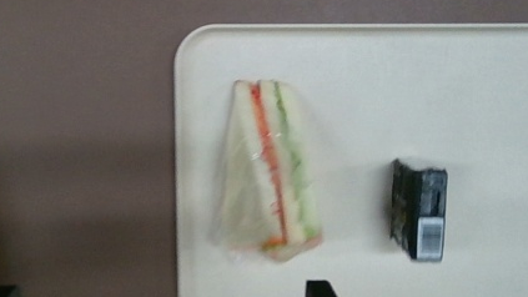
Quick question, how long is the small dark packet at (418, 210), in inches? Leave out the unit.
2.8
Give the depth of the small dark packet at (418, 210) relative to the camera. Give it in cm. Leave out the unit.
36.7
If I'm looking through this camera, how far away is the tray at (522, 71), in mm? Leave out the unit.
409
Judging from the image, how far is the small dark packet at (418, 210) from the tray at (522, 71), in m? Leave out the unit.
0.159
